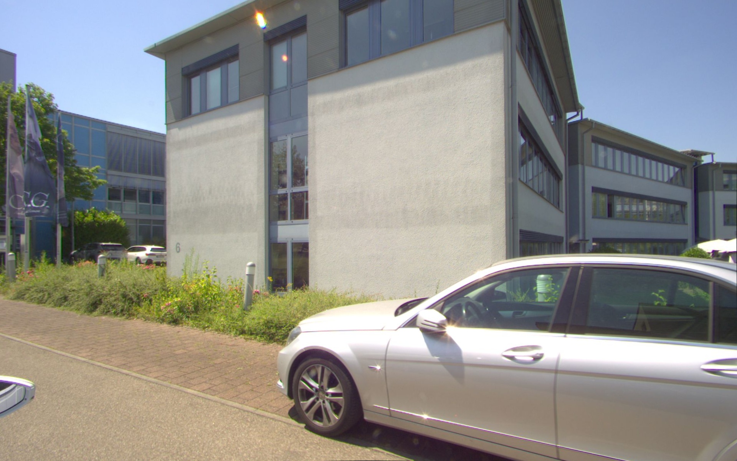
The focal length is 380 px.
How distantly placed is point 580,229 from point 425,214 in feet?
59.7

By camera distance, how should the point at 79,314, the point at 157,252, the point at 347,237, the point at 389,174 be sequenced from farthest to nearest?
the point at 157,252 → the point at 347,237 → the point at 389,174 → the point at 79,314

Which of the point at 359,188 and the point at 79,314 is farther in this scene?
the point at 359,188

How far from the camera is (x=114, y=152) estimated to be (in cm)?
3314

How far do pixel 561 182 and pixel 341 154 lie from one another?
14553 millimetres

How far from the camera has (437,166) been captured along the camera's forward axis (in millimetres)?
9214

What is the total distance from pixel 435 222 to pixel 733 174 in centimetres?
4360

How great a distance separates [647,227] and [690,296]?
33457 millimetres

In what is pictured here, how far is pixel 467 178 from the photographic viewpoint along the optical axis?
882 cm

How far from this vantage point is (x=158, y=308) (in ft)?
24.8

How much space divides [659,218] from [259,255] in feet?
107

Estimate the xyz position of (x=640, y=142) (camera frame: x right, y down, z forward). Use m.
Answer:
(19.97, -6.72, 27.74)

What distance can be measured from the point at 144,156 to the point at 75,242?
10.9 metres

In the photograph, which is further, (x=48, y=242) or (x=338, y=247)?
(x=48, y=242)

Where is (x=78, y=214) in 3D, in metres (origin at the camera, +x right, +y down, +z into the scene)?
(-21.47, -1.64, 27.88)

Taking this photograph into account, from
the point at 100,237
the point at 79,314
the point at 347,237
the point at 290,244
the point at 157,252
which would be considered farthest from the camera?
the point at 100,237

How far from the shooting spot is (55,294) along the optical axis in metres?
9.26

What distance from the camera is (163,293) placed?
23.1ft

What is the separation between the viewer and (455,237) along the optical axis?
29.5 ft

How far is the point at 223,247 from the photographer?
44.4 feet

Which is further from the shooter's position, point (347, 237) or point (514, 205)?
point (347, 237)

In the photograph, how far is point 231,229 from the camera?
1331 cm

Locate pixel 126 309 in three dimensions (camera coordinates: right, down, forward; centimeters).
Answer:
(-506, 144, 785)
